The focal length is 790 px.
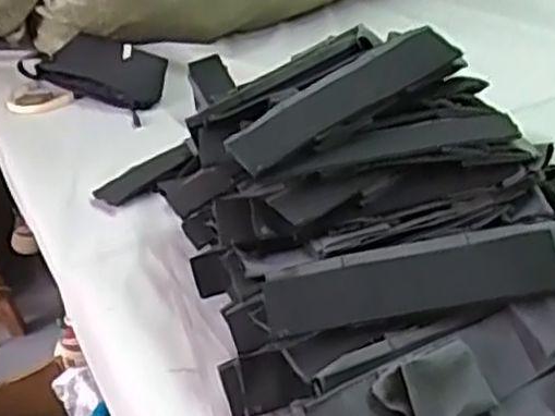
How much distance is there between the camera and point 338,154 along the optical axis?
0.554 metres

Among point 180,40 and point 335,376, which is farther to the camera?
point 180,40

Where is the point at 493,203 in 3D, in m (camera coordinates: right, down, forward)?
(0.149, -0.003, 0.538)

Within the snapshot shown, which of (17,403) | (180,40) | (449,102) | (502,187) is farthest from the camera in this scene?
(17,403)

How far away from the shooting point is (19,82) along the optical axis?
1090 mm

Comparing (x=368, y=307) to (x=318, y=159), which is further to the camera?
(x=318, y=159)

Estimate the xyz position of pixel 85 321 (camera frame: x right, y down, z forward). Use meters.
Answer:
(-0.160, 0.095, 0.666)

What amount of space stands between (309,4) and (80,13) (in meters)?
0.358

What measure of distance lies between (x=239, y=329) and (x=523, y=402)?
0.662 ft

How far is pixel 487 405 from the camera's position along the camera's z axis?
452 mm

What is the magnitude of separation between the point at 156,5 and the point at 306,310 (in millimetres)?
699

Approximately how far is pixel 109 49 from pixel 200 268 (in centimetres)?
53.0

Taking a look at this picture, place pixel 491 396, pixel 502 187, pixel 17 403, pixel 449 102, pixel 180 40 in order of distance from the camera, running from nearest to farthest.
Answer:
pixel 491 396 < pixel 502 187 < pixel 449 102 < pixel 180 40 < pixel 17 403

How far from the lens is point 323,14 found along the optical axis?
1.215m

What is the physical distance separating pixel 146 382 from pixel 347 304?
0.611ft

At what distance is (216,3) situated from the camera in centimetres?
110.7

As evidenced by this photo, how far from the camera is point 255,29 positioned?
119.7cm

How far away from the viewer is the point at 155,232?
0.765m

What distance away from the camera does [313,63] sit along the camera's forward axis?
0.694m

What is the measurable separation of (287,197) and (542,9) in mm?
793

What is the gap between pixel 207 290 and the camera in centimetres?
62.9

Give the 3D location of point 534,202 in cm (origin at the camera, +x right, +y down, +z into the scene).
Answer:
(18.1, -0.4, 54.7)

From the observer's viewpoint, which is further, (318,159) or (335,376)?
(318,159)
